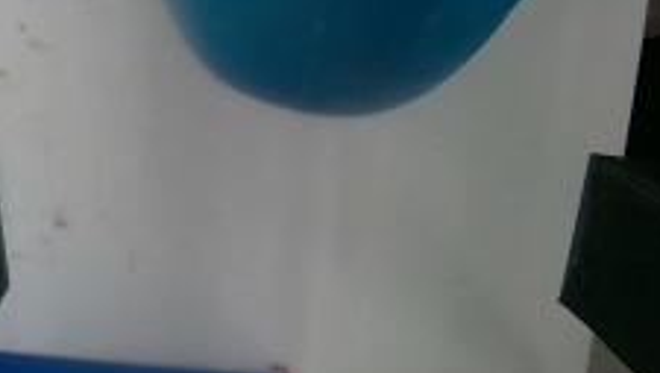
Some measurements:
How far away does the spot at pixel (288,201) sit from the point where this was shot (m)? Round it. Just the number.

0.30

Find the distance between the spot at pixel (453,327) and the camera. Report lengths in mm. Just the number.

325

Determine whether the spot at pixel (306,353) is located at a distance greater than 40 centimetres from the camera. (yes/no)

No.

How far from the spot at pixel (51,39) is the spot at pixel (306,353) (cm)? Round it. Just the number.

20

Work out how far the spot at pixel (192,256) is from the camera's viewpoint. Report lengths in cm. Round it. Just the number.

31

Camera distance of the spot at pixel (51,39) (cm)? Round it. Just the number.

28

